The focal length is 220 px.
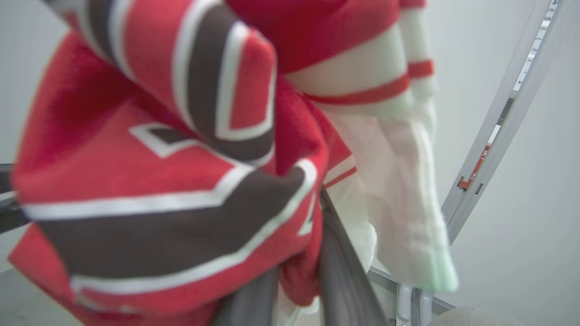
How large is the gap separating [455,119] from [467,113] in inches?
1.29

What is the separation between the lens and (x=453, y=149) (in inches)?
24.94

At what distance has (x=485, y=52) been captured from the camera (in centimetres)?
55.7

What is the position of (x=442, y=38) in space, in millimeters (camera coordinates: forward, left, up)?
(589, -419, 339)

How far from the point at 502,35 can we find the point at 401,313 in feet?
2.701

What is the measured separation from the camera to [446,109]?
62.0cm

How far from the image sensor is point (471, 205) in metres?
0.639

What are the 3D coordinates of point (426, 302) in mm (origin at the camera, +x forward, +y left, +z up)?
(709, -453, -465)

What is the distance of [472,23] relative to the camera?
1.821 ft

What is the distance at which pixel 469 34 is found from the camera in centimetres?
56.3

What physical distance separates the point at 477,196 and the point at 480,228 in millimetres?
99

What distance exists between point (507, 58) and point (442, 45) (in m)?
0.159

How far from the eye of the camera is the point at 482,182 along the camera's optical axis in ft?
2.022

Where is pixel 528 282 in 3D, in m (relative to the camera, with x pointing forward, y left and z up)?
(0.603, -0.700, -0.355)

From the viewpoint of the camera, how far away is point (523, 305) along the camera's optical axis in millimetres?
617

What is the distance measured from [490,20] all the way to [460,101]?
20.9 centimetres

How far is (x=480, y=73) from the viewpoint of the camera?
0.571 meters

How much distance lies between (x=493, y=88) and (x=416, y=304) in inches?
26.92
